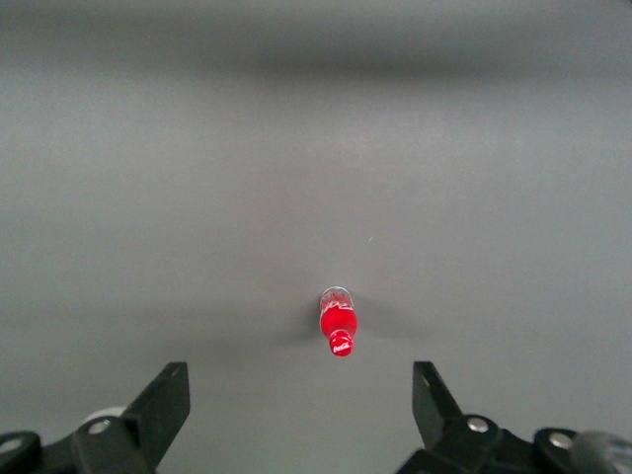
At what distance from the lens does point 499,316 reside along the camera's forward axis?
647mm

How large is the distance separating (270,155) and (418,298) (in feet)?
1.09

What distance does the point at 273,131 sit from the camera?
0.61 meters

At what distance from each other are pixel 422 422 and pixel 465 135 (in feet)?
1.82

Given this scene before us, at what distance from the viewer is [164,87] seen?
1.957ft

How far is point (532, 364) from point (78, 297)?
0.76 meters

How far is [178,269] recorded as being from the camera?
63.4 centimetres

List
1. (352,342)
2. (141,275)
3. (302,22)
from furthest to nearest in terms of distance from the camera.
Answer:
(141,275), (302,22), (352,342)

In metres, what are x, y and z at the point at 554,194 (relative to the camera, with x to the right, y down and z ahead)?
(0.363, -0.063, 0.616)

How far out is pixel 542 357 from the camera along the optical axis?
660 mm

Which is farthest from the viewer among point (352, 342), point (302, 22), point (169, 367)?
point (302, 22)

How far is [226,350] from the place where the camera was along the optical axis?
654 mm

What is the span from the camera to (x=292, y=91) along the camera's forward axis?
598mm

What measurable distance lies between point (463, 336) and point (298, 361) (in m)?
0.28

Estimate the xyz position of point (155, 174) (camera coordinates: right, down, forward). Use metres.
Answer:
(-0.260, -0.094, 0.615)

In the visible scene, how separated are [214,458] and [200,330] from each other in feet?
0.79

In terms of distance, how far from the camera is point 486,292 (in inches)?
25.21

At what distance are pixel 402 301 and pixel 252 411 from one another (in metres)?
0.32

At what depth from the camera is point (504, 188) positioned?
615 millimetres

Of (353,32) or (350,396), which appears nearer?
(353,32)

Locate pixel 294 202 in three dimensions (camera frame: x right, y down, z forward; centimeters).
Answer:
(-4.3, -4.9, 62.2)
